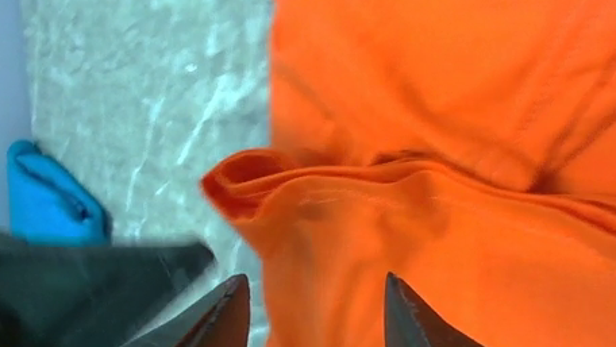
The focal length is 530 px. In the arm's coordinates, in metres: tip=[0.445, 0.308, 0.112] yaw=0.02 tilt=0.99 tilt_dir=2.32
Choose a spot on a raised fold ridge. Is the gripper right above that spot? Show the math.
Raised fold ridge: at (431, 180)
Spot straight below the gripper: (474, 240)
Error right in the picture ≈ -0.011 m
Error up in the picture ≈ 0.024 m
Picture right, in the arm's axes = (cos(yaw), sin(yaw)) = (cos(0.02), sin(0.02)) = (1.000, 0.020)
Picture up, in the arm's axes = (-sin(yaw), cos(yaw)) = (-0.020, 1.000)
Move = error right × picture right + error up × picture up = -0.011 × (1.000, 0.020) + 0.024 × (-0.020, 1.000) = (-0.011, 0.024) m
Target = tip + move = (0.445, 0.308) + (-0.011, 0.024) = (0.434, 0.332) m
Length of the move = √((-0.011)² + 0.024²) = 0.026 m
Lined up (within 0.02 m)? 0.026 ≥ 0.02, so no
